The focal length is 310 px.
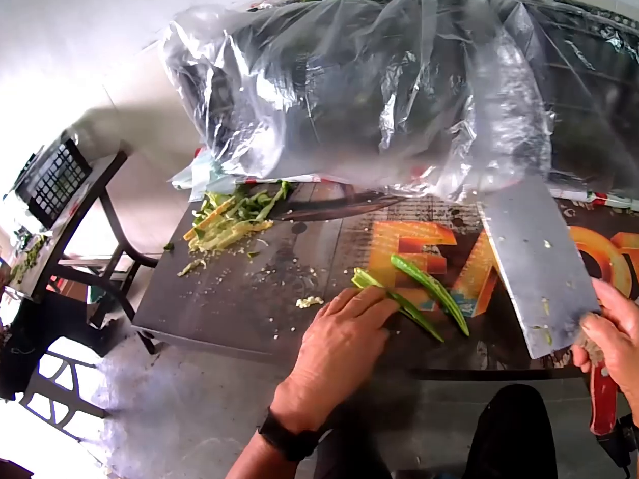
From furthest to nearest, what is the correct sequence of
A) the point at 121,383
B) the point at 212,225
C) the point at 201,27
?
1. the point at 121,383
2. the point at 212,225
3. the point at 201,27

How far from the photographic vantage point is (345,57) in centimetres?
28.4

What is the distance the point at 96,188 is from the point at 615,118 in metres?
1.54

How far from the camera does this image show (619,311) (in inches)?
7.06

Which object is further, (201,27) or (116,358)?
(116,358)

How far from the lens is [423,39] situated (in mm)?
266

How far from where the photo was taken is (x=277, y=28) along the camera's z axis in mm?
320

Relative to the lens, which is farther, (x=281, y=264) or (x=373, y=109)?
(x=281, y=264)

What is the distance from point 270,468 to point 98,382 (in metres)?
1.72

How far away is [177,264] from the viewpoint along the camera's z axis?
1.674 ft

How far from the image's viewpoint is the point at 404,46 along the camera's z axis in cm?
26.8

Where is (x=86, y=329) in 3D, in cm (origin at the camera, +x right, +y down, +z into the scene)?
(-144.8, 48.0, 145.0)

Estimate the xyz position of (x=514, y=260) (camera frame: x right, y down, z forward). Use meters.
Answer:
(0.195, 0.018, 0.271)

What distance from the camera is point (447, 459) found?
71.3 cm

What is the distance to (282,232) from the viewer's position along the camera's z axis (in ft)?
1.55

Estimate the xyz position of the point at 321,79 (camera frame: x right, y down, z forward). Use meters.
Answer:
(-0.004, -0.168, 0.298)

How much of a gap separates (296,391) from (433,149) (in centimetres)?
29.6

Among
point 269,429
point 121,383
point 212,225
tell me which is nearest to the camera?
point 269,429

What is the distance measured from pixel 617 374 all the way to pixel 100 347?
2074 mm

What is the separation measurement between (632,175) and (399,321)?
433 mm

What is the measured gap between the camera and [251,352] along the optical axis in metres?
0.37

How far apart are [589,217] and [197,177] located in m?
0.72

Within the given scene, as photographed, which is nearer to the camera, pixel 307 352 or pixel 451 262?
pixel 307 352
